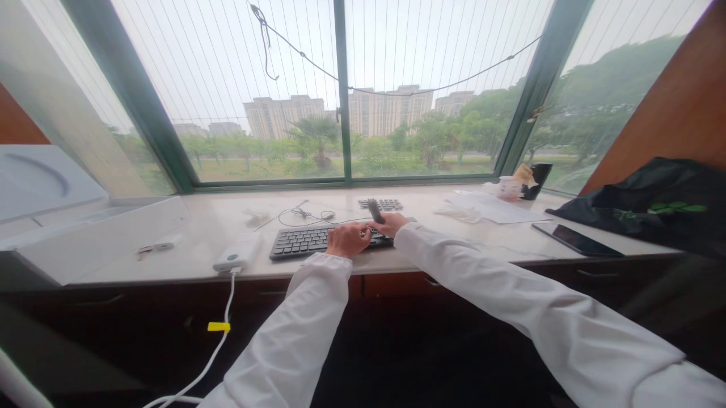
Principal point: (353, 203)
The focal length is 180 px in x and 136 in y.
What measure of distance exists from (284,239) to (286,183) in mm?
791

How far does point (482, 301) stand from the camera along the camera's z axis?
0.266m

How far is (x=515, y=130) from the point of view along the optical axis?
37.15 inches

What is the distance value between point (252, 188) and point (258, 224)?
65.5cm

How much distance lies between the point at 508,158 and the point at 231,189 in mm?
1690

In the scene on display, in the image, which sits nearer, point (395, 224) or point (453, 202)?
point (395, 224)

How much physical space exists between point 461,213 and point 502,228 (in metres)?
0.133

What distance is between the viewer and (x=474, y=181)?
1.120m

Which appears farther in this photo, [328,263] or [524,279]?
[328,263]

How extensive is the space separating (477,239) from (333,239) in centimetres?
38.1

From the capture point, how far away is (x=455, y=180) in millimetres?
1147

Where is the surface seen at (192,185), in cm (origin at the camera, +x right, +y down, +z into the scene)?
(-95.8, -13.9, 104.3)

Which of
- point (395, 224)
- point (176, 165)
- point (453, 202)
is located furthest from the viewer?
point (176, 165)

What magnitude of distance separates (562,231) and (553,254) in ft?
0.524

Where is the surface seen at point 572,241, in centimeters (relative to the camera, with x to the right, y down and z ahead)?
(56.1, 13.1, 44.7)

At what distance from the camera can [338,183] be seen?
1.086m

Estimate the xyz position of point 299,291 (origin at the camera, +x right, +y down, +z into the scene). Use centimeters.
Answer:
(-9.3, 20.1, 30.1)

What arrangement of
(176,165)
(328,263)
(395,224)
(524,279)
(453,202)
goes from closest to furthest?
(524,279) < (328,263) < (395,224) < (453,202) < (176,165)

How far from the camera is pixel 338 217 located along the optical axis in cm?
66.3

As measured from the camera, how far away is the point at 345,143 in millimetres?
893

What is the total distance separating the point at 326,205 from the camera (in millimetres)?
794

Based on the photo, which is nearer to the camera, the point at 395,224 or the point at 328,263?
the point at 328,263

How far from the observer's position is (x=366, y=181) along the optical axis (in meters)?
1.082
